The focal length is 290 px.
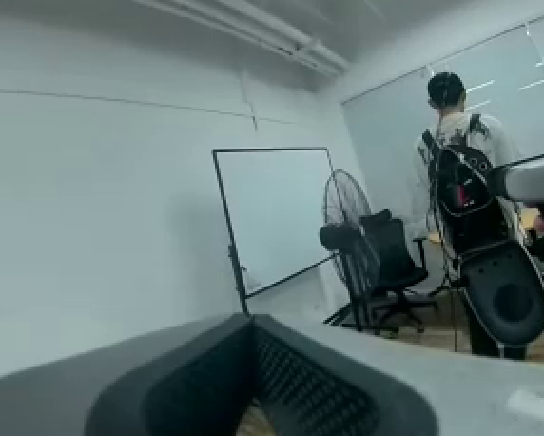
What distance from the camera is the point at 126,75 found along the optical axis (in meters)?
1.509

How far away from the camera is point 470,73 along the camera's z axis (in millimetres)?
2189

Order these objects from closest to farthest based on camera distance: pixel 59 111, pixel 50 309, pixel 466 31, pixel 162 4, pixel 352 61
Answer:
1. pixel 50 309
2. pixel 59 111
3. pixel 162 4
4. pixel 466 31
5. pixel 352 61

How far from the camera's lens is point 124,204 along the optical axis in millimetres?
1427

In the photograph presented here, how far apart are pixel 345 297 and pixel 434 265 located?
0.944m

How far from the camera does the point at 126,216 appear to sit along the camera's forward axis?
1430mm

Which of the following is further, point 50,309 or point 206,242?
point 206,242

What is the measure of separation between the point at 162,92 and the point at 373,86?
221.4 centimetres

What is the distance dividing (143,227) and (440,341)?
6.955 feet

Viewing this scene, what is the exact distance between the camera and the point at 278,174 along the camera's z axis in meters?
1.894

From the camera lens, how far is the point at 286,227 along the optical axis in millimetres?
1862

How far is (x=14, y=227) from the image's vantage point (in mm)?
1008

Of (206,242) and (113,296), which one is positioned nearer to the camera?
(113,296)

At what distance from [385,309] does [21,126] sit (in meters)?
2.916

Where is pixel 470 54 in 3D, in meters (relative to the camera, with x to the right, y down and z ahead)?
(1.900, -1.444, 2.140)

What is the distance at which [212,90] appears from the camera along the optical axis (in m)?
2.029

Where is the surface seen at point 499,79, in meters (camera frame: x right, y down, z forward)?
(2.085, -1.159, 2.048)

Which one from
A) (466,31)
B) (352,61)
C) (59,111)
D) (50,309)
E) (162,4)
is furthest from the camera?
(352,61)

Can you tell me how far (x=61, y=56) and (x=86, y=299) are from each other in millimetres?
1343

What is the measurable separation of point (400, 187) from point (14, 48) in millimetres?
3341

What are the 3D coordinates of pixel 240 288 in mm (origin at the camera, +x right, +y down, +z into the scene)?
(-169, 390, 1576)

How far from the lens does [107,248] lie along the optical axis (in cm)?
133.0
